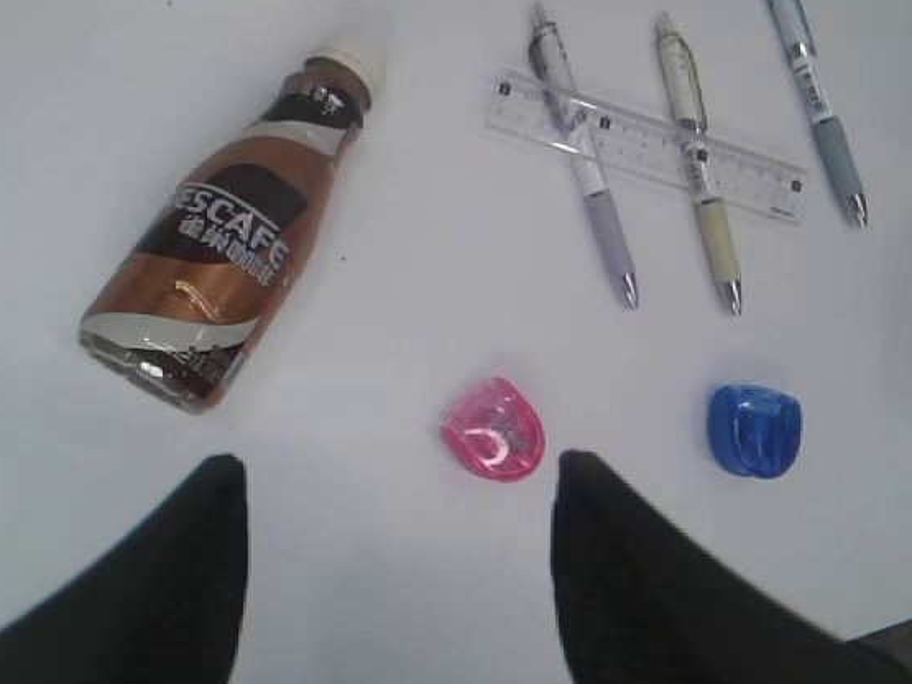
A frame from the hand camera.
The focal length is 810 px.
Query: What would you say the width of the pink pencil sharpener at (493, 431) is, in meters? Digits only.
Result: 0.038
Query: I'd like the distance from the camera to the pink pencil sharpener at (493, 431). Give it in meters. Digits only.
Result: 0.339
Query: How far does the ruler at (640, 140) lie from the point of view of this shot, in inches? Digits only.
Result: 15.0
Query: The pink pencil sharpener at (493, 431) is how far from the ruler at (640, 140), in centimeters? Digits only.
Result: 15.5
